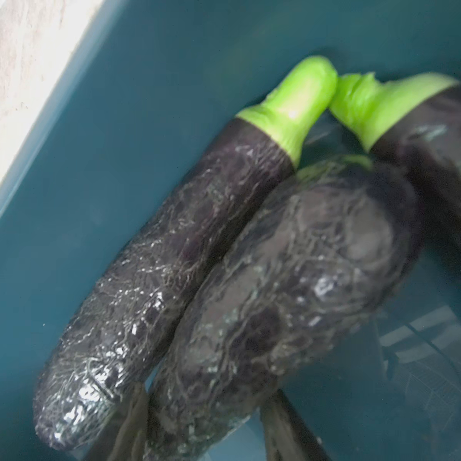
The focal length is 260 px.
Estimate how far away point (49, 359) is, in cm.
11.4
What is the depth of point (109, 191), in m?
0.096
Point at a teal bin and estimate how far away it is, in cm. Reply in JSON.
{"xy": [439, 385], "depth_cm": 8.4}
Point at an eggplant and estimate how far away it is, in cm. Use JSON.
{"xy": [116, 337], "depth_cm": 9.9}
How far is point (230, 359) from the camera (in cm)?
7.5
